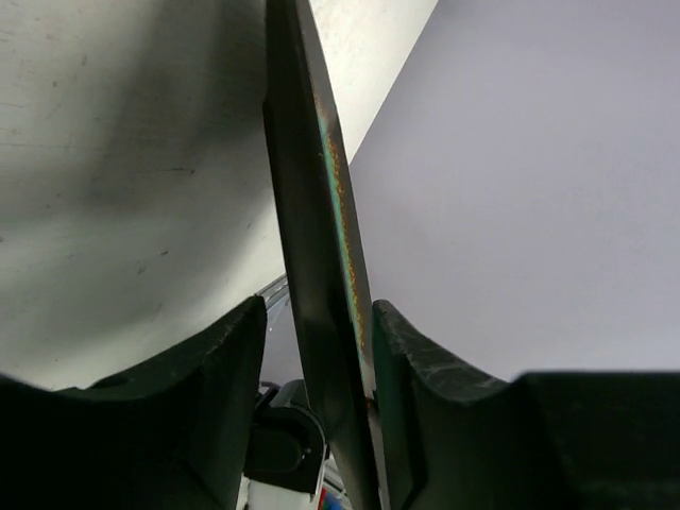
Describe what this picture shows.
A close-up view of two black gripper fingers on either side of a long, dark, shiny bar, with a scuffed pale surface on the left and a plain grey area on the right.

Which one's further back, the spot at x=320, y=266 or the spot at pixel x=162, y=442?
spot at x=320, y=266

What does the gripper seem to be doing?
holding a long dark object

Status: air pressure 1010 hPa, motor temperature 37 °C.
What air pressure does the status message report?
1010 hPa

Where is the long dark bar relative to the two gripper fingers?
between the two fingers

